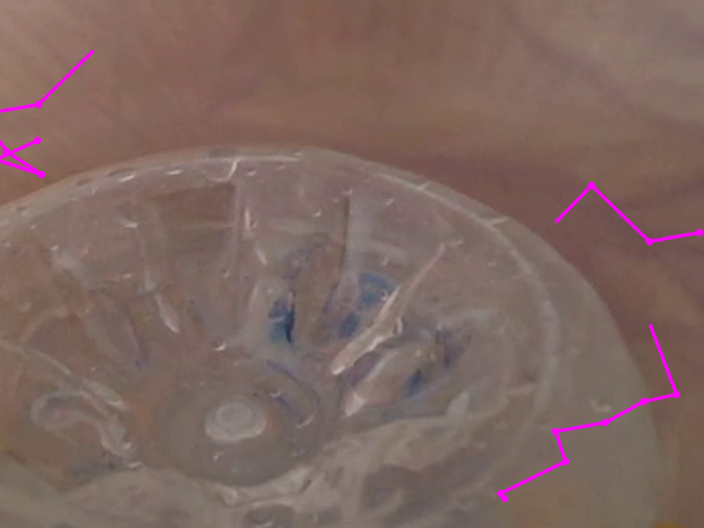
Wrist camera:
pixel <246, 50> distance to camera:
5.6 inches.
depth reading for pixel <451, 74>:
5.7 inches.
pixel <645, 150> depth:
6.2 inches.
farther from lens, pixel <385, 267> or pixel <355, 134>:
Pixel <355, 134>.
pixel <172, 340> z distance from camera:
4.7 inches.
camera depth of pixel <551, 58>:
5.3 inches.
